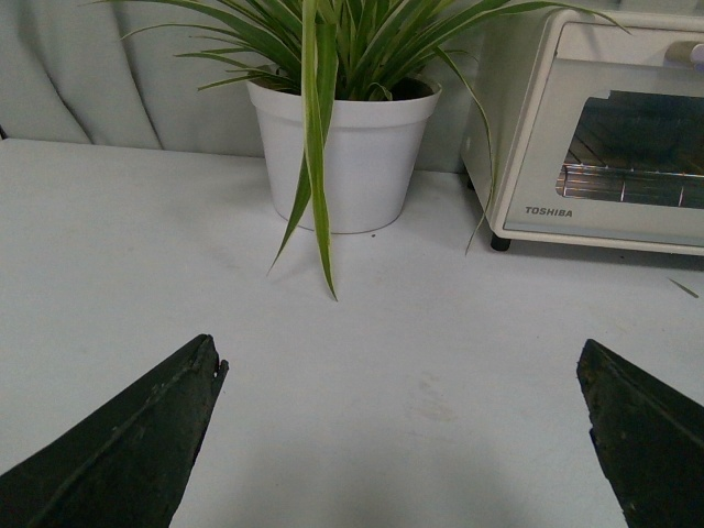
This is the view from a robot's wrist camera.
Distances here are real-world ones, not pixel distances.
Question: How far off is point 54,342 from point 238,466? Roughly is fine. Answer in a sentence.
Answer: As the crow flies, point 238,466 to point 54,342 is 6 in.

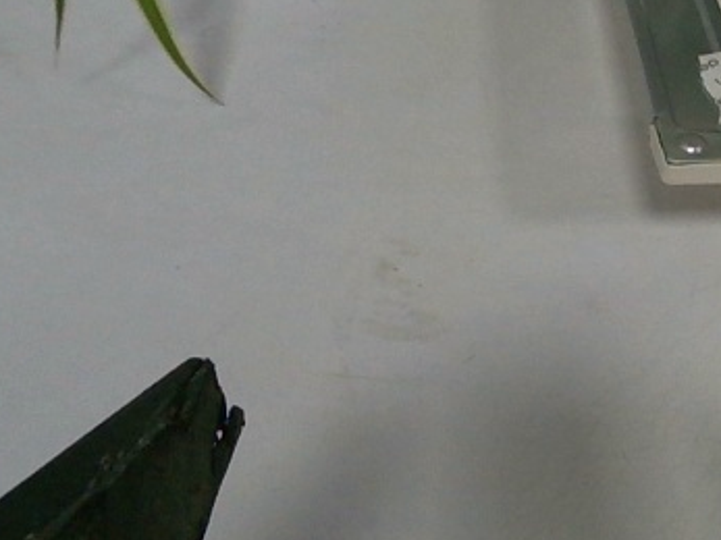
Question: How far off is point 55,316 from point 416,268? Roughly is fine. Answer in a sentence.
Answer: As the crow flies, point 416,268 to point 55,316 is 4 in.

